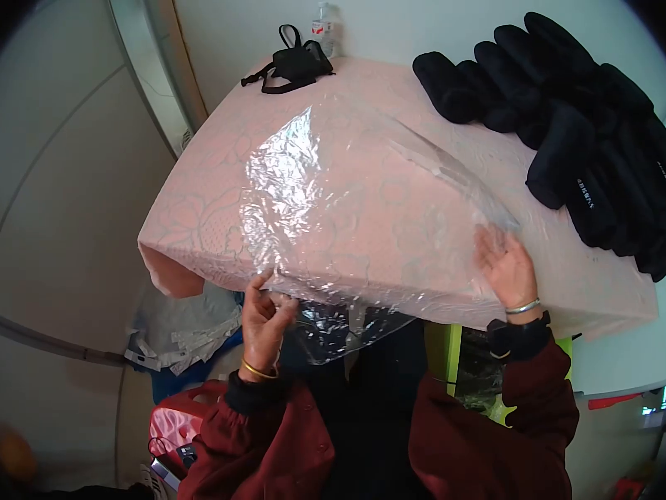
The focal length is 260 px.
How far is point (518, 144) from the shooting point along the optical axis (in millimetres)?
552

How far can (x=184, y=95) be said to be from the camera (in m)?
0.873

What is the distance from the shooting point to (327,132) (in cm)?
50.4

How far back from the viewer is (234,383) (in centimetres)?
29.7

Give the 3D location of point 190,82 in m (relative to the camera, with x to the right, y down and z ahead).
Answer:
(-0.611, -0.735, 0.804)

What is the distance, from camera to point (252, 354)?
0.312 meters

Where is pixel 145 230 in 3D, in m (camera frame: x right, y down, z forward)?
(-0.355, -0.042, 0.388)

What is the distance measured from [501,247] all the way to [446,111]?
386 millimetres

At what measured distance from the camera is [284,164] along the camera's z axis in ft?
0.960

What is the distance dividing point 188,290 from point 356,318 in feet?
1.449

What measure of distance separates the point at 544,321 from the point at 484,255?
150 millimetres

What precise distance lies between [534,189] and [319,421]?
0.633 meters

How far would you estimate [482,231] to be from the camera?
1.190ft

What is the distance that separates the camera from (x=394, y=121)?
0.531 metres

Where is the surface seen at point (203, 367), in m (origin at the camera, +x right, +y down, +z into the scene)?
(-0.535, 0.477, 0.875)

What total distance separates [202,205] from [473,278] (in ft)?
1.570

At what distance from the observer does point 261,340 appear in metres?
0.313

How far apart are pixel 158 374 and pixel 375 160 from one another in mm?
1148
